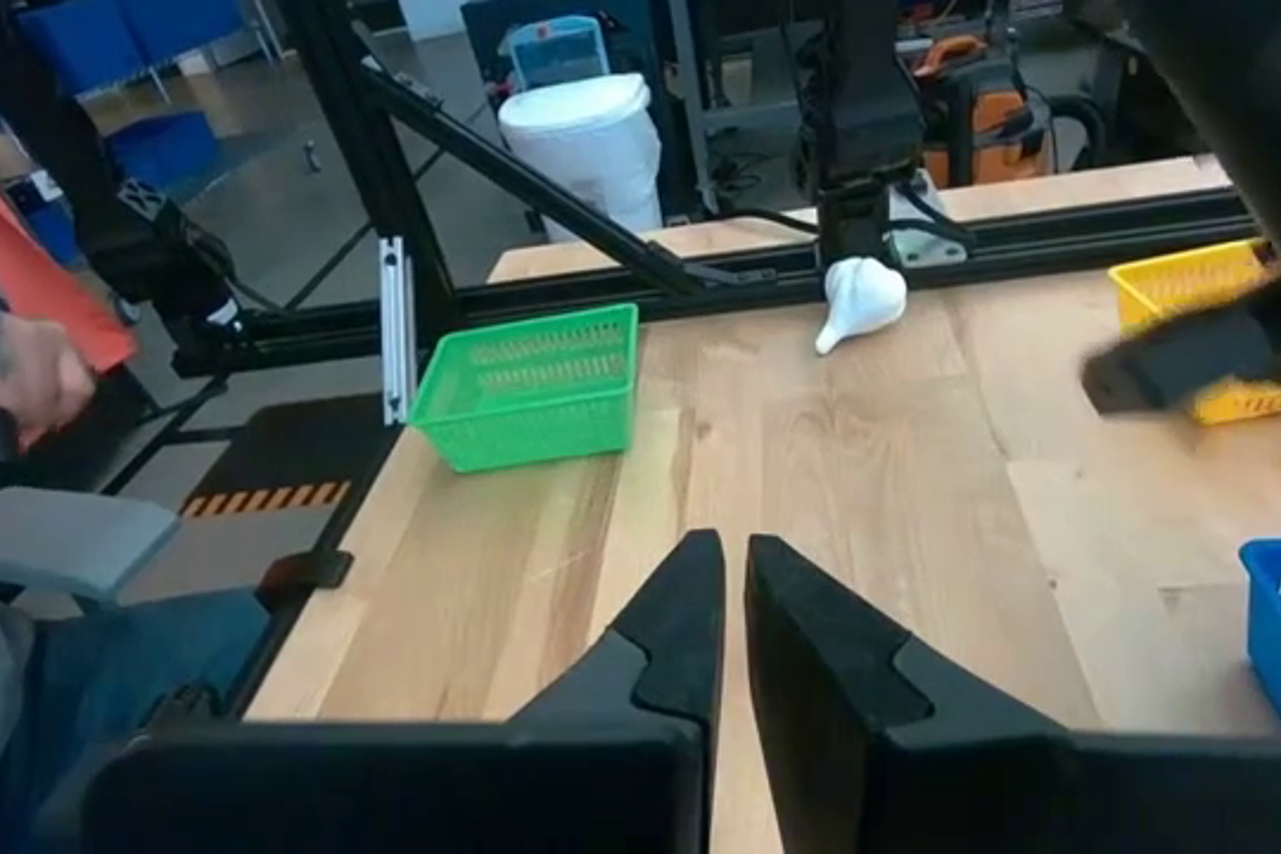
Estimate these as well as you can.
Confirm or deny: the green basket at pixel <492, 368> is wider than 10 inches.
nope
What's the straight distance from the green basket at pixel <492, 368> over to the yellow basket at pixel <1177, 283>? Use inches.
18.8 inches
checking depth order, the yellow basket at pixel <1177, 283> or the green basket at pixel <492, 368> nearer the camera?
the yellow basket
